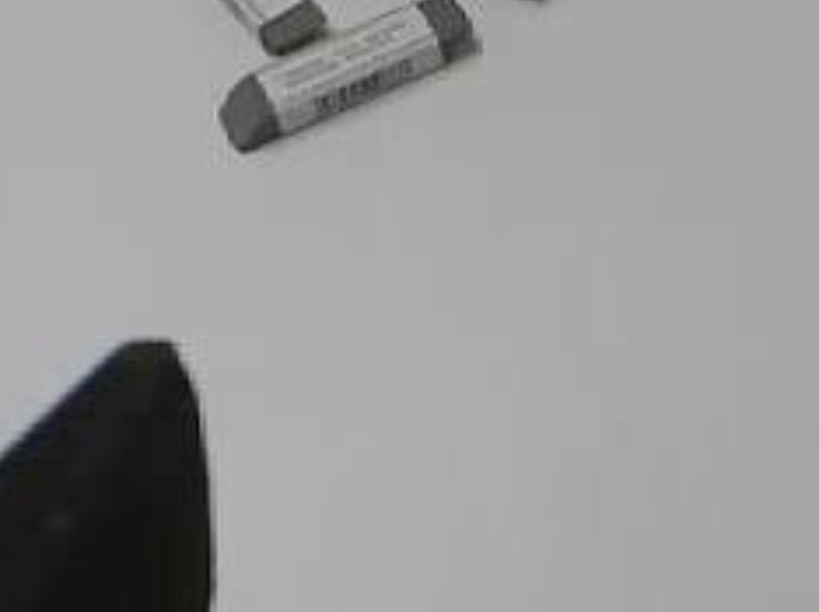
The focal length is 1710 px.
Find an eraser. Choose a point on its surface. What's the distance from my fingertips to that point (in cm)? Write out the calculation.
Where the fingertips would meet: pixel (588, 464), depth ~ 12.1 cm
Eraser: pixel (400, 47), depth ~ 42.4 cm
Forward = object depth - fingertip depth = 42.4 - 12.1 = 30.3 cm
Right of the fingertips ~ -4.9 cm
Down from the fingertips ~ -4.0 cm
Straight-line distance = sqrt(forward**2 + right**2 + down**2) = sqrt(30.3**2 + (-4.9)**2 + (-4.0)**2) = 31.0 cm
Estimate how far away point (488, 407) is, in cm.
37.5
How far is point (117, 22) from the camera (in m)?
0.443
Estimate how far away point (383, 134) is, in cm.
42.0
